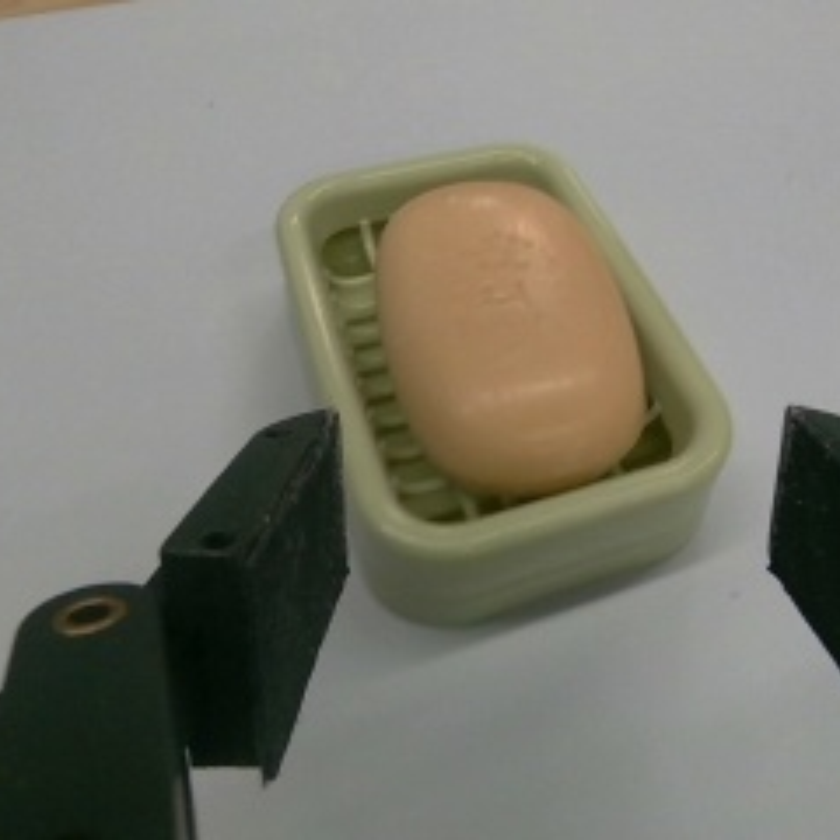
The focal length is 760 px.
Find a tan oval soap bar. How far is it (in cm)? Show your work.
Location: (509, 330)
Opposite edges: (390, 370), (622, 304)
Apparent size = √((622 − 390)² + (370 − 304)²) = 241 px
Physical size ≈ 5.5 cm
Distance = focal length × physical size ÷ apparent size = 760 × 5.5 ÷ 241 = 17.3 cm
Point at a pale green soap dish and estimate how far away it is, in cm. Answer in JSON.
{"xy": [467, 558], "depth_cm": 14.7}
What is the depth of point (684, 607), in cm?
17.3
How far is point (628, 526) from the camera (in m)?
0.16
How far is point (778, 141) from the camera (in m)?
0.28
